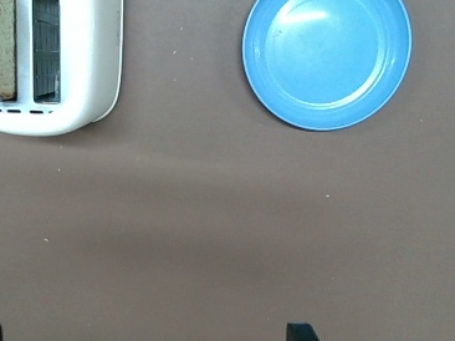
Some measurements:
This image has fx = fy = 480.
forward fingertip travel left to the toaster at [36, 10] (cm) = 30.1
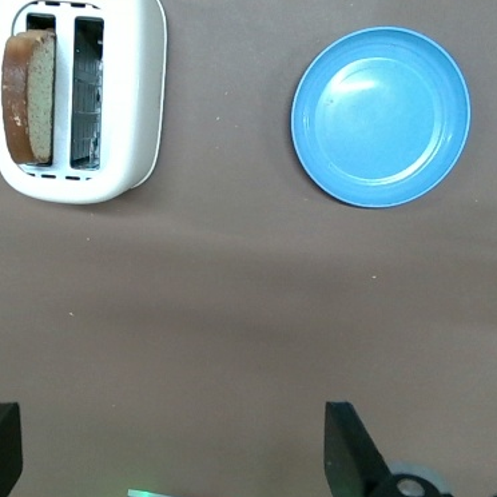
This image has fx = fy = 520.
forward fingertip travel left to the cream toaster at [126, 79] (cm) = 29.2
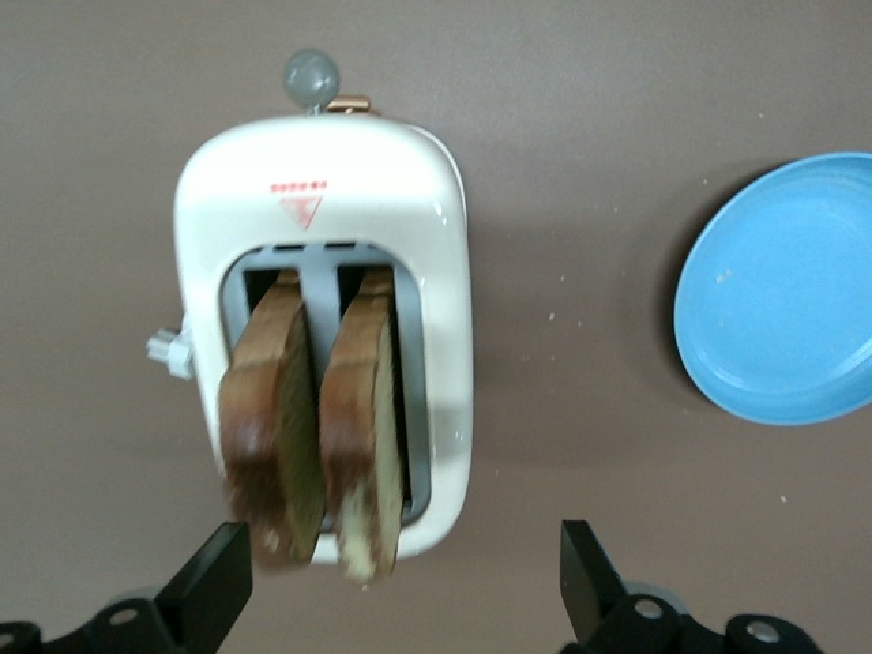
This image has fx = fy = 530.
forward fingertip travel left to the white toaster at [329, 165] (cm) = 5.6
